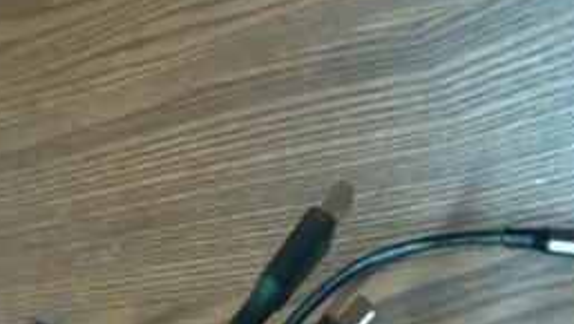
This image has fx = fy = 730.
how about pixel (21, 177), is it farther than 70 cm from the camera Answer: no
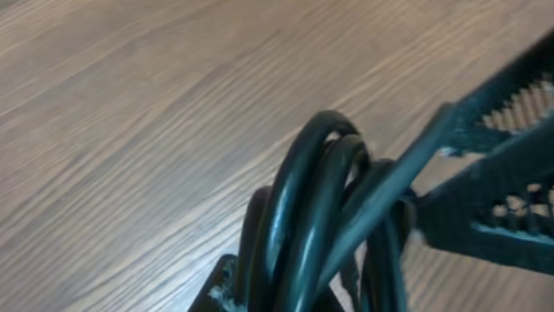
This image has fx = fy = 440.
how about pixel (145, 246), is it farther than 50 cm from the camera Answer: no
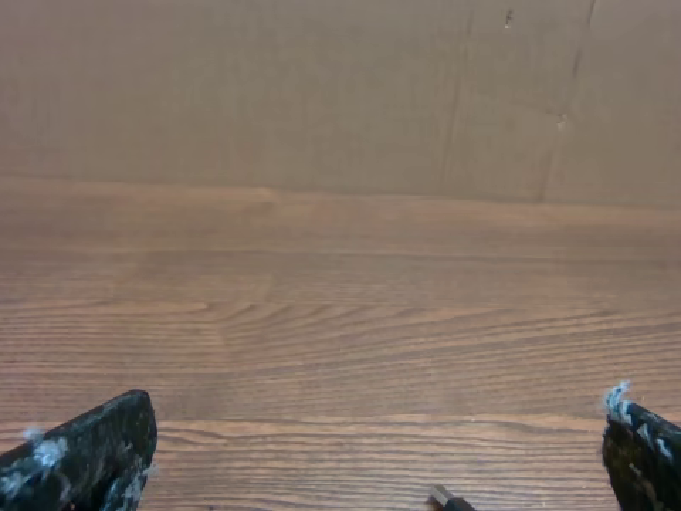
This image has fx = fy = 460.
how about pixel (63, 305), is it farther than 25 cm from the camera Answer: yes
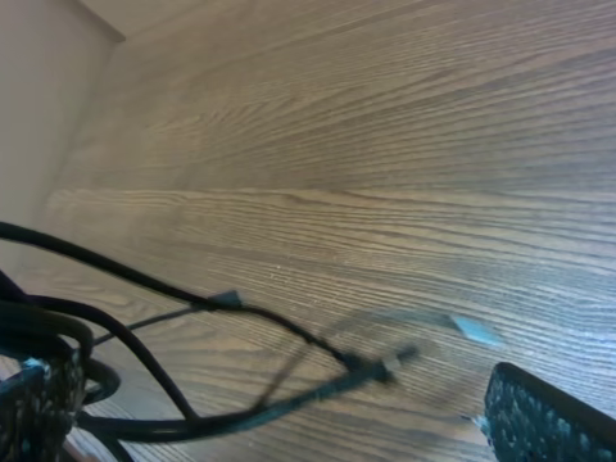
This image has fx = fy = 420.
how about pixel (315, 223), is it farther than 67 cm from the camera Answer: no
